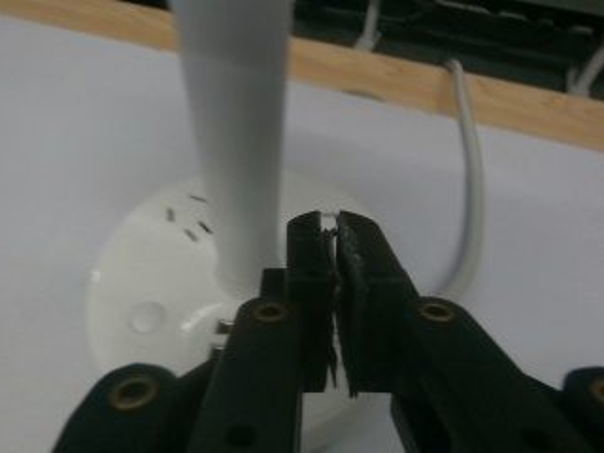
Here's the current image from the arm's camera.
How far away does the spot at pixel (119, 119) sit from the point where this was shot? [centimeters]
24.7 centimeters
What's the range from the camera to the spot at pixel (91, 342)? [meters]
0.130 meters
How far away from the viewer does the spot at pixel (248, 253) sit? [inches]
5.0 inches
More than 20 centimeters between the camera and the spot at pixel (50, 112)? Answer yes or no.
yes
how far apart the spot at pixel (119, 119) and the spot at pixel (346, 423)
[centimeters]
21.4 centimeters
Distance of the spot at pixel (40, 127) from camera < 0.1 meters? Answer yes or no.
no
